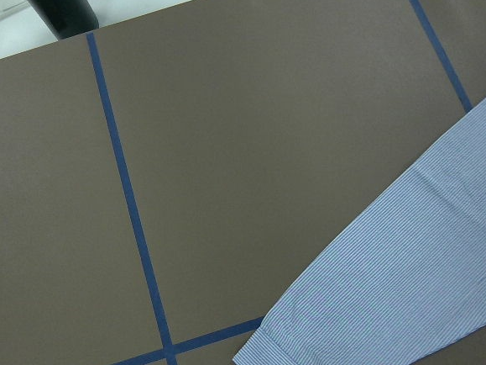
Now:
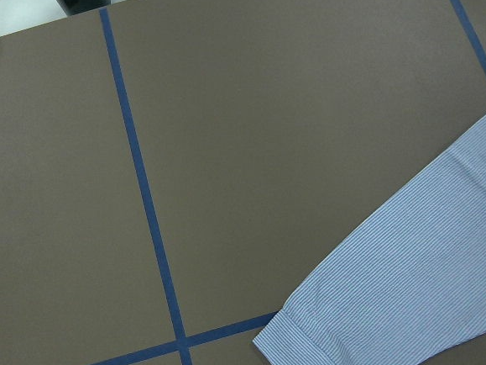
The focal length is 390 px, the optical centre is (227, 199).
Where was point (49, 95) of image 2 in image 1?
[39, 116]
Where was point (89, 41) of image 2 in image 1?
[77, 64]
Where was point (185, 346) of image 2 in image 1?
[172, 353]
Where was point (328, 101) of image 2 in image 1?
[305, 116]
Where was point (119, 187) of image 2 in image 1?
[107, 202]
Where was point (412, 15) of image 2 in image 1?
[382, 33]
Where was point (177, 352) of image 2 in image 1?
[164, 360]
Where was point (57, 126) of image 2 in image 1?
[47, 145]
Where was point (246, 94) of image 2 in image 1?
[227, 111]
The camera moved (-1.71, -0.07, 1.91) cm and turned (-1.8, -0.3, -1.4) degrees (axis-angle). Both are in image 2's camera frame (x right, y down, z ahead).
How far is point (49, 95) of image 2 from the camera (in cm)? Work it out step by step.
Same point in image 1: (39, 116)
Lens distortion: small
With the camera's turn undone = (39, 116) rotated by (1.8, 0.3, 1.4) degrees = (42, 99)
Disparity in x = 42 - 49 = -7 px, too small to triangulate
Depth ≈ 45.5 cm
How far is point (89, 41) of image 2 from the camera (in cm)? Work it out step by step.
Same point in image 1: (77, 64)
Lens distortion: small
With the camera's turn undone = (77, 64) rotated by (1.8, 0.3, 1.4) degrees = (81, 47)
Disparity in x = 81 - 89 = -8 px, too small to triangulate
Depth ≈ 46.6 cm
